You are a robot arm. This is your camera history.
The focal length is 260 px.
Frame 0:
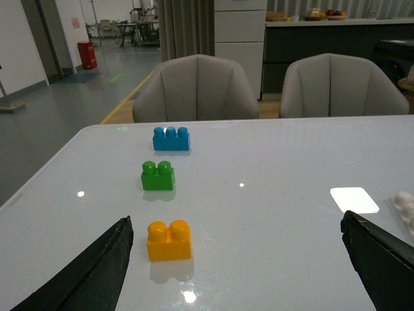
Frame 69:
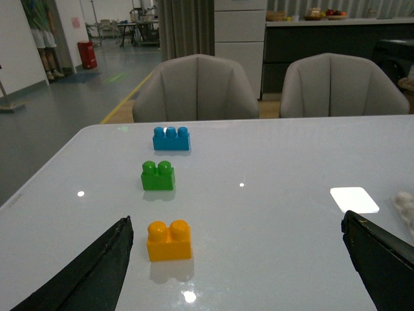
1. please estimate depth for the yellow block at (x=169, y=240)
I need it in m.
Somewhere near 0.37 m.
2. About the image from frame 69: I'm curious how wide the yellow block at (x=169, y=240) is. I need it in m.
Something like 0.06 m.
